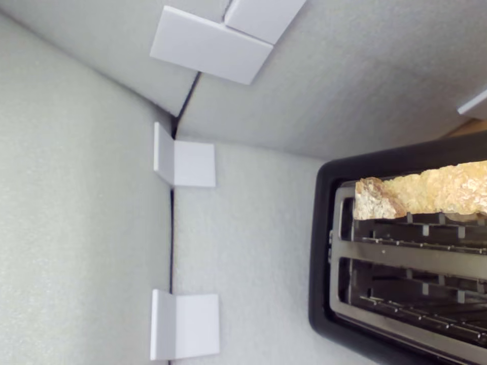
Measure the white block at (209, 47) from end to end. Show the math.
Physical span ~ 11.8 cm
Opposite edges: (156, 30), (262, 64)
Apparent span = sqrt((262 - 156)**2 + (64 - 30)**2) = 111 px
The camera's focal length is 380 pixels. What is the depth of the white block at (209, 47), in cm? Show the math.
Distance from the camera = focal length * physical span / apparent span = 380 * 11.8 / 111 = 40.4 cm
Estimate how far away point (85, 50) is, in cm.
40.9
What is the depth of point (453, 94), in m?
0.54
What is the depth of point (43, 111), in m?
0.36
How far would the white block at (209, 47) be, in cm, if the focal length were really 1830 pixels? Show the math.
Distance from the camera = focal length * physical span / apparent span = 1830 * 11.8 / 111 = 194.5 cm
